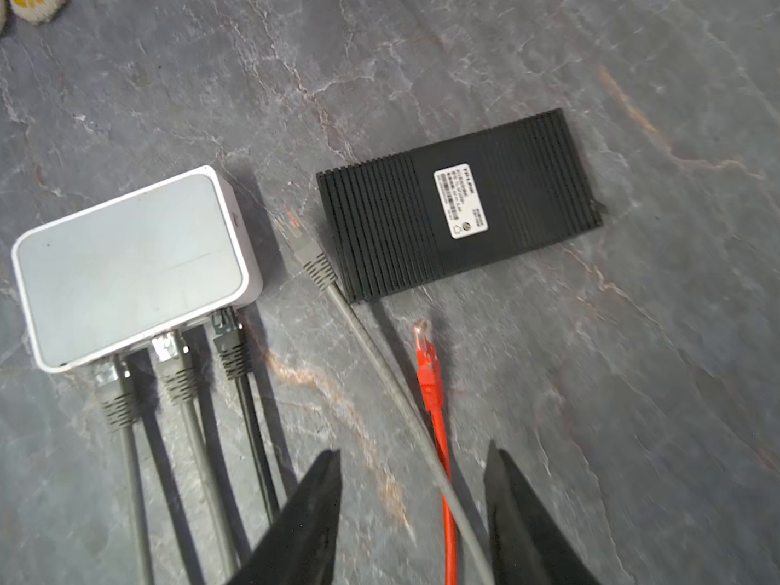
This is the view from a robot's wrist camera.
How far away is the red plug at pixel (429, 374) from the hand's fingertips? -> 10.6 centimeters
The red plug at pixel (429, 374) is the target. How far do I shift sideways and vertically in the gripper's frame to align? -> right: 1.2 centimeters, then down: 5.4 centimeters
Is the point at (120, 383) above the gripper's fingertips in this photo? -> yes
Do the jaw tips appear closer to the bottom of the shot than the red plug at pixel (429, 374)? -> yes
